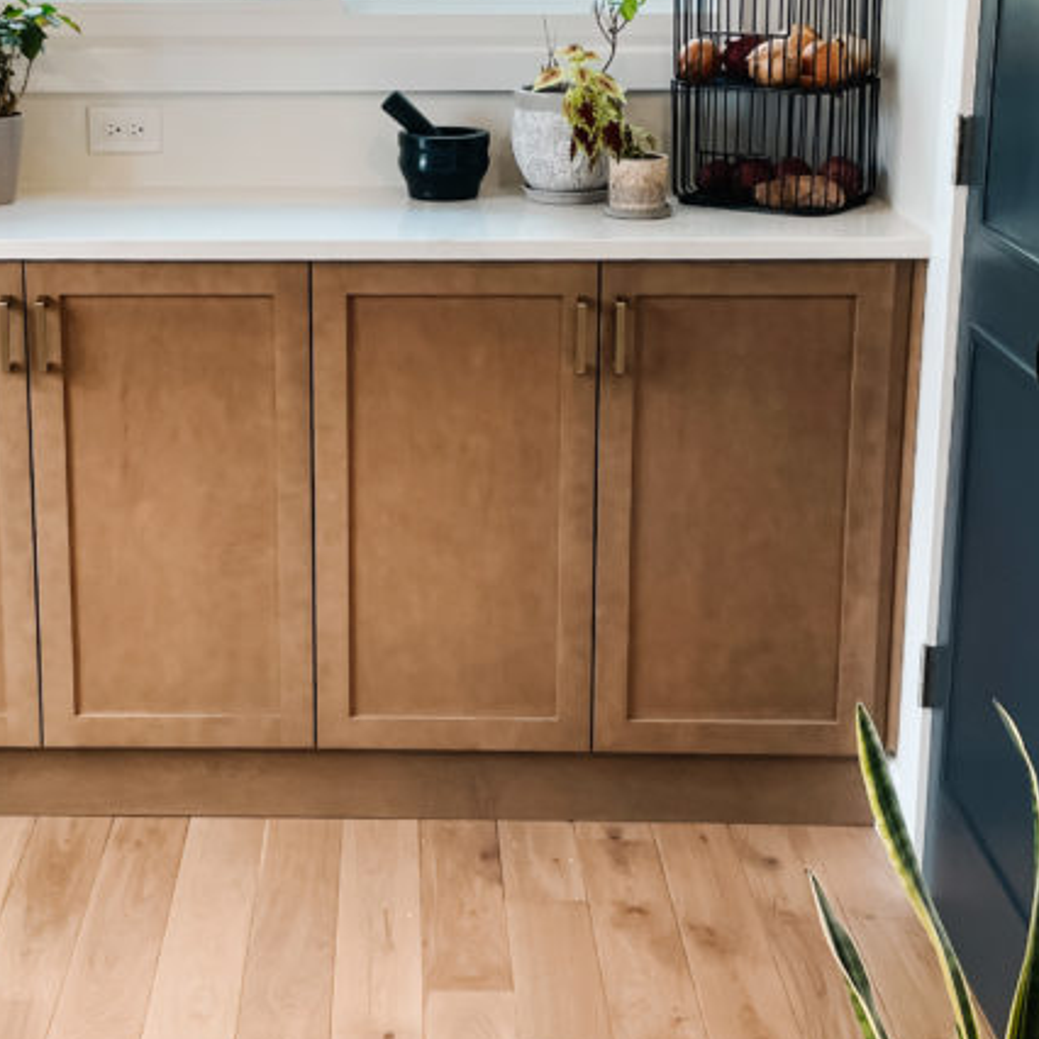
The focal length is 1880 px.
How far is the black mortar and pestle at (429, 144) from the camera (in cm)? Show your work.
Edge pixels: (411, 100), (411, 199)
True span: about 16.0 cm
Apparent span = 199 - 100 = 99 px
Depth = focal length * true span / apparent span = 1880 * 16.0 / 99 = 303.8 cm
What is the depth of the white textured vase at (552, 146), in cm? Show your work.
Edge pixels: (557, 90), (557, 203)
True span: about 17.9 cm
Apparent span = 203 - 90 = 113 px
Depth = focal length * true span / apparent span = 1880 * 17.9 / 113 = 297.8 cm
